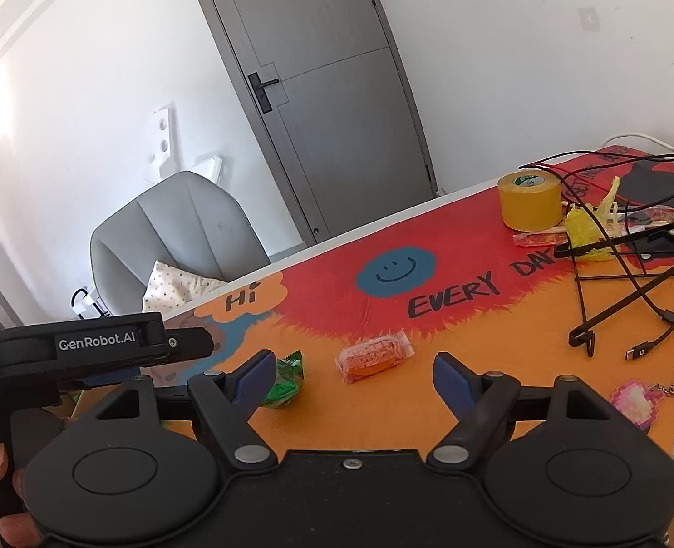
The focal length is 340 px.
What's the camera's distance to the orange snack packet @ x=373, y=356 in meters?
Relative to the camera, the orange snack packet @ x=373, y=356 sits at a depth of 0.270 m.
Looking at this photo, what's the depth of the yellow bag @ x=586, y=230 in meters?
The depth of the yellow bag @ x=586, y=230 is 0.272 m.
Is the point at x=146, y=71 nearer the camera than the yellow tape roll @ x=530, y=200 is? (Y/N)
N
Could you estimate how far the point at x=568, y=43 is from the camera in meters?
In this image, the depth of the point at x=568, y=43 is roughly 0.477 m.
